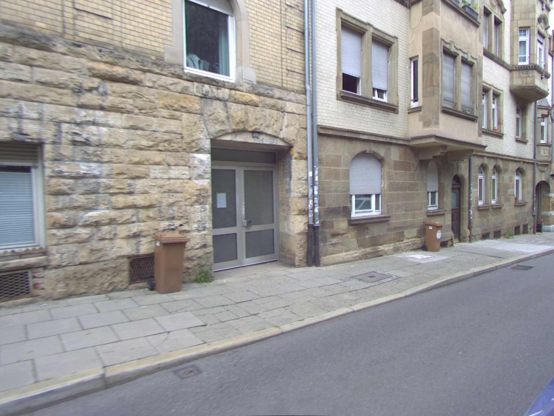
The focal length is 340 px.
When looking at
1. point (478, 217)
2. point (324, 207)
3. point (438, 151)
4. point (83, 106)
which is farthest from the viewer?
point (478, 217)

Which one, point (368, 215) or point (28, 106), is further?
point (368, 215)

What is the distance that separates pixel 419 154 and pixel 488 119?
20.5 feet

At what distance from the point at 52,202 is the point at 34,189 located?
1.47 ft

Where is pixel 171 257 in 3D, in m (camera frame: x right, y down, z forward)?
(-1.67, 0.75, 5.52)

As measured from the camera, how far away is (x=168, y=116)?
5984 mm

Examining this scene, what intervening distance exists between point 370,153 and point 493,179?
850 cm

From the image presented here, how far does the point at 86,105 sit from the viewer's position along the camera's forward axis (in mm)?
5185

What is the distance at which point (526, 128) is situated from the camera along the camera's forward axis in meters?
17.4

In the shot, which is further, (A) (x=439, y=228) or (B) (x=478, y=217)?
(B) (x=478, y=217)

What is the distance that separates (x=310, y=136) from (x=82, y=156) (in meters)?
4.59

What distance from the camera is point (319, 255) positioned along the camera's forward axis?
8.03m

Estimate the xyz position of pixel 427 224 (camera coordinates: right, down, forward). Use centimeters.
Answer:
(487, 52, 1092)

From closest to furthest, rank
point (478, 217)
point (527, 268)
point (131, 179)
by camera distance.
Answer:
point (131, 179) < point (527, 268) < point (478, 217)

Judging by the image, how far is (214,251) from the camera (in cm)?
735

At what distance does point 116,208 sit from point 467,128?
35.4 feet

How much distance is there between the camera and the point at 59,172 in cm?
501

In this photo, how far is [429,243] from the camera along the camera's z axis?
35.5 ft

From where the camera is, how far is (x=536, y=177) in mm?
18270

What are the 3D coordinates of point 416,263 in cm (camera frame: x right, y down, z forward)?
(346, 134, 842)

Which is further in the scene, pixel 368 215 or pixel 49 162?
pixel 368 215

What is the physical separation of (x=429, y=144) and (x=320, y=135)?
177 inches

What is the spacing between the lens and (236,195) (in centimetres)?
765
